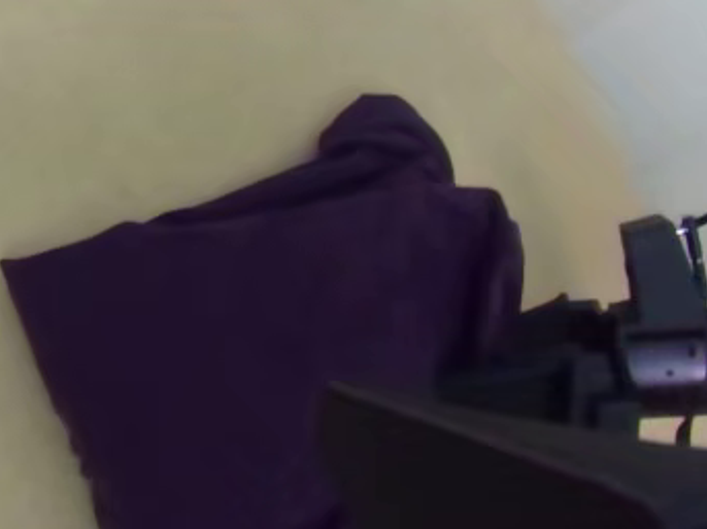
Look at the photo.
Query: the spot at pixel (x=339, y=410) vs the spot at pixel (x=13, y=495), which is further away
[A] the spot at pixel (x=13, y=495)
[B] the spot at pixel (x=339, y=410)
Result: A
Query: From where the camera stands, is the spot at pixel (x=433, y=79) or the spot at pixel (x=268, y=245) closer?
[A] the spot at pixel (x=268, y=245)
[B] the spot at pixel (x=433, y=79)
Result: A
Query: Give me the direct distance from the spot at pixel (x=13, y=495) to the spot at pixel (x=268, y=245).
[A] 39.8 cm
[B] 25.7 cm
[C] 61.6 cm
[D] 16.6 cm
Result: D
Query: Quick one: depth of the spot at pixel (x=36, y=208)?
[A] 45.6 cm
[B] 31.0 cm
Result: B
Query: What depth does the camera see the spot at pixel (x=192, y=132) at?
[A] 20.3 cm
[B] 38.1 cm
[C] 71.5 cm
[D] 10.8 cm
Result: B
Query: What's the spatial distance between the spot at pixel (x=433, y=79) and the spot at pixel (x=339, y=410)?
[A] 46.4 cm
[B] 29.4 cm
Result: A
